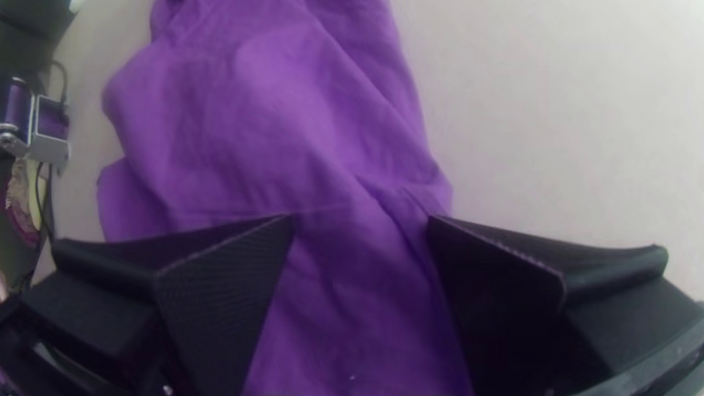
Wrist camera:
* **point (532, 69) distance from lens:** 14 centimetres.
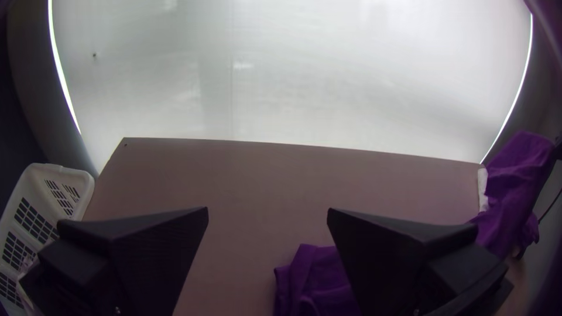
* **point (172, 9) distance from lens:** 30 centimetres.
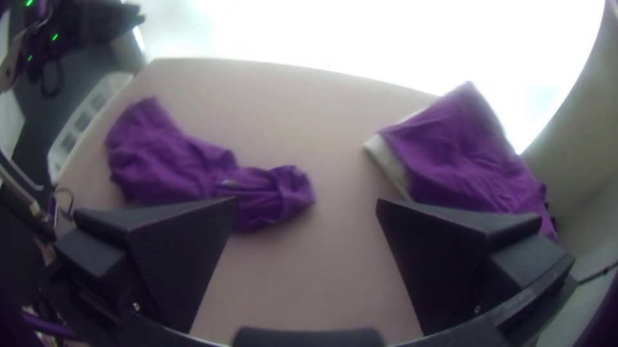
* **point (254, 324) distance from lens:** 22 centimetres.
